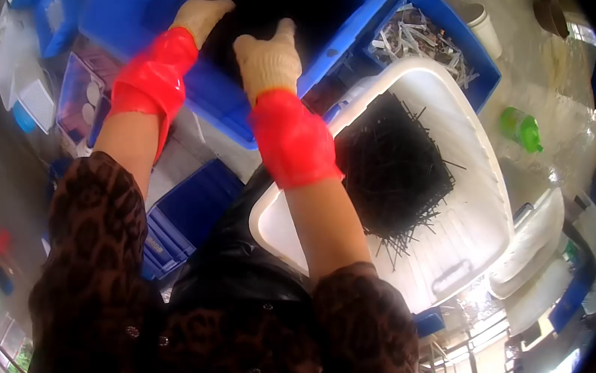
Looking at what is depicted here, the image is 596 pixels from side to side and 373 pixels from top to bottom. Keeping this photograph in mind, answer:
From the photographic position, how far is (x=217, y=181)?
97.3 centimetres

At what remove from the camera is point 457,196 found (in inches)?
30.34

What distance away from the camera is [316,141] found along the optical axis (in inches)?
9.87

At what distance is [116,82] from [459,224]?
40.76 inches

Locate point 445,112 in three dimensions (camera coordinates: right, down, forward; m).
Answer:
(0.349, -0.168, 0.438)

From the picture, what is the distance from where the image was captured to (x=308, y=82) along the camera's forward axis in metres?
0.309

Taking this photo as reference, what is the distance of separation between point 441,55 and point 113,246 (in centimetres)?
112.8

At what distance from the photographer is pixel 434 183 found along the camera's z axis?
2.655 ft

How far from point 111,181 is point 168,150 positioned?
3.792 ft

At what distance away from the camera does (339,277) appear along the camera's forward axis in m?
0.222

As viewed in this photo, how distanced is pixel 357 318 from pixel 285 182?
6.78 inches

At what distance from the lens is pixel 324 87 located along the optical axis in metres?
0.915

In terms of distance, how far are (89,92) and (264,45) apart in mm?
1418

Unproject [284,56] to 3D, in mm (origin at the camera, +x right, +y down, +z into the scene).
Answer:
(-14, -165, 259)

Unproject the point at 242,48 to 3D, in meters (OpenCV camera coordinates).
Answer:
(-0.067, -0.175, 0.249)

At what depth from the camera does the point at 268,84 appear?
24.4 centimetres

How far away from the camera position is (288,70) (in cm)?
26.3
